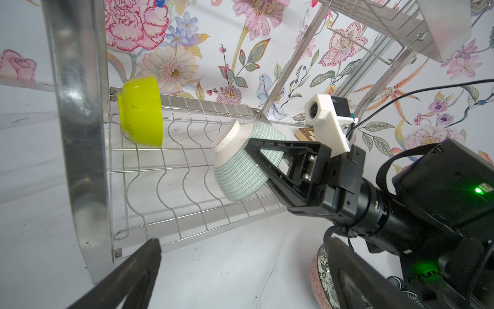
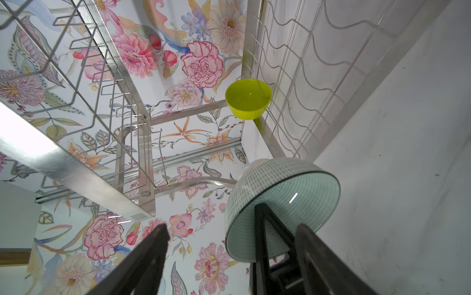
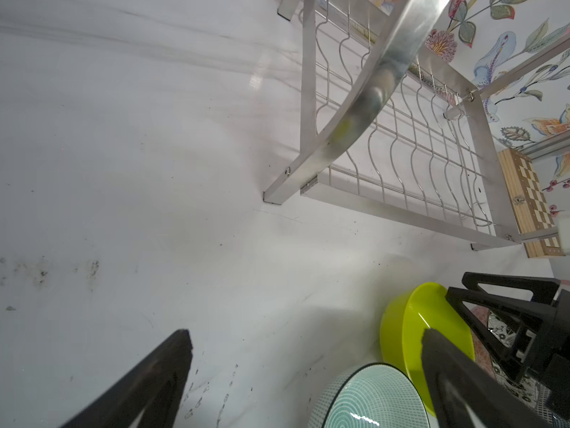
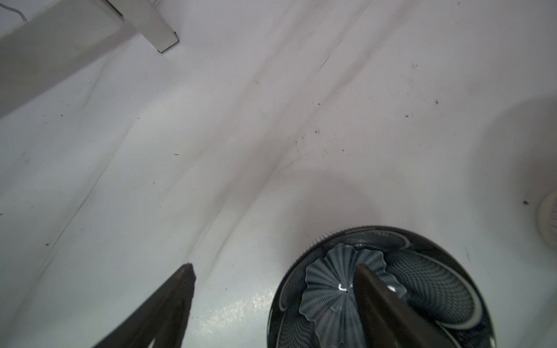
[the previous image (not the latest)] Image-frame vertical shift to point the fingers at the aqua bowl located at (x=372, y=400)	down
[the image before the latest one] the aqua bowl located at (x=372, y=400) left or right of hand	right
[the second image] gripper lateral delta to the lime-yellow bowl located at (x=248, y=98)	5.6 cm right
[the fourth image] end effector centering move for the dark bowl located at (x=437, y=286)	9.9 cm right / 2.4 cm down
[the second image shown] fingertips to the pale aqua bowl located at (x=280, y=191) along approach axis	7.6 cm
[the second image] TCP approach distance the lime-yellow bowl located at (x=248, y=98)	37.1 cm
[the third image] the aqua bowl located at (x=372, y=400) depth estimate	21.4 cm
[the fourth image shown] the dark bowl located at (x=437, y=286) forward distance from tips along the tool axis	1.0 cm
